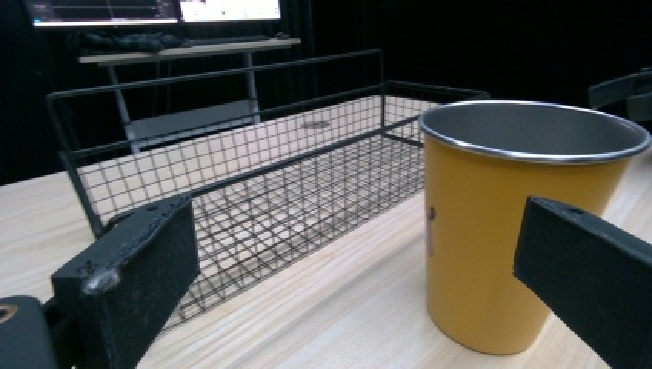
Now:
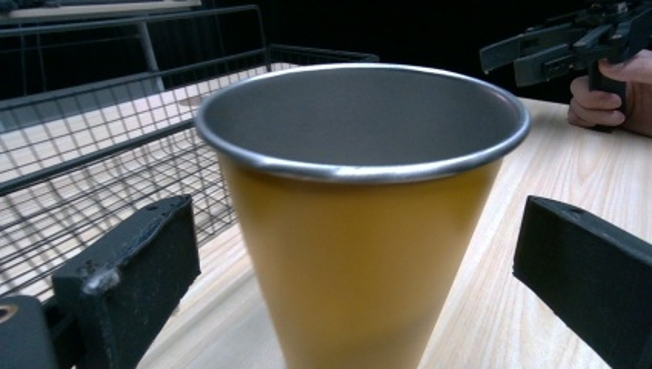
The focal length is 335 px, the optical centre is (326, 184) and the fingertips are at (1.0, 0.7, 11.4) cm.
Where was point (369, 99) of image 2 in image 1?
[512, 125]
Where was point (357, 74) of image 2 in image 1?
[504, 108]
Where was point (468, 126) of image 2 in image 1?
[598, 146]
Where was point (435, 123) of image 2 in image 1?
[567, 144]
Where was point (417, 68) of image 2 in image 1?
[552, 104]
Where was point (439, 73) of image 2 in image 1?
[570, 108]
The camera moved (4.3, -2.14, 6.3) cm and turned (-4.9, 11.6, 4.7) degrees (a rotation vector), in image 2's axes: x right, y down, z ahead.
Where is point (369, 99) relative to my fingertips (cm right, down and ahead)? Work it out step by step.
In image 1: (512, 125)
Lens distortion: small
Without the rotation = (512, 125) rotated by (4.9, -11.6, -4.7) degrees = (428, 90)
Disparity in x = 428 − 369 = 59 px
Pixels from centre = 428 − 326 = 102 px
Depth = (focal length × move right − pixels from centre × move ahead) / disparity = (335 × 4.3 − 102 × 6.3) / 59 = (1440.5 − 642.6) / 59 = 797.9 / 59 = 13.5 cm
Right of the camera = (x − centre x) × depth / focal length = (369 − 326) × 13.5 / 335 = 1.7 cm
Down from the camera = (y − centre y) × depth / focal length = (99 − 184) × 13.5 / 335 = -3.4 cm
Offset = (right, down, depth) − fingertips = (1.7, -3.4, 13.5) − (1.0, 0.7, 11.4) = (0.7, -4.1, 2.1) cm
Between the fingers? no
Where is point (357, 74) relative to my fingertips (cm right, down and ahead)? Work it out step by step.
In image 1: (504, 108)
Lens distortion: small
Without the rotation = (504, 108) rotated by (4.9, -11.6, -4.7) degrees = (420, 73)
Disparity in x = 420 − 357 = 63 px
Pixels from centre = 420 − 326 = 94 px
Depth = (focal length × move right − pixels from centre × move ahead) / disparity = (335 × 4.3 − 94 × 6.3) / 63 = (1440.5 − 592.2) / 63 = 848.3 / 63 = 13.5 cm
Right of the camera = (x − centre x) × depth / focal length = (357 − 326) × 13.5 / 335 = 1.2 cm
Down from the camera = (y − centre y) × depth / focal length = (74 − 184) × 13.5 / 335 = -4.4 cm
Offset = (right, down, depth) − fingertips = (1.2, -4.4, 13.5) − (1.0, 0.7, 11.4) = (0.2, -5.1, 2.1) cm
Between the fingers? no
